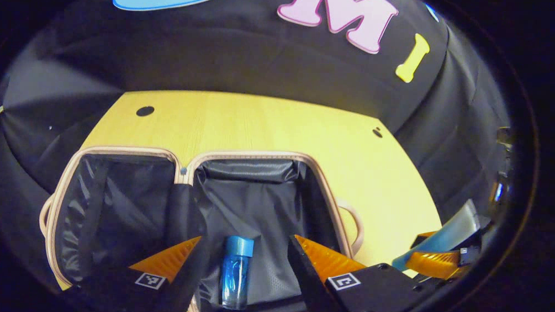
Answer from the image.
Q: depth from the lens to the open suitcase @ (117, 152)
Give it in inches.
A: 8.4 inches.
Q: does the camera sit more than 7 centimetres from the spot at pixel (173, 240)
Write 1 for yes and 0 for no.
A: 1
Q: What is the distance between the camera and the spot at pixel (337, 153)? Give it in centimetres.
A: 47.9 centimetres.
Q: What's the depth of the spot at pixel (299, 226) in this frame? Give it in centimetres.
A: 27.1 centimetres.
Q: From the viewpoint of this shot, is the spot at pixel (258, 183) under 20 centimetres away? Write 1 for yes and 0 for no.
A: 0
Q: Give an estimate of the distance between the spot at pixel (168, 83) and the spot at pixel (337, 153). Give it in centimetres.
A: 54.8 centimetres.
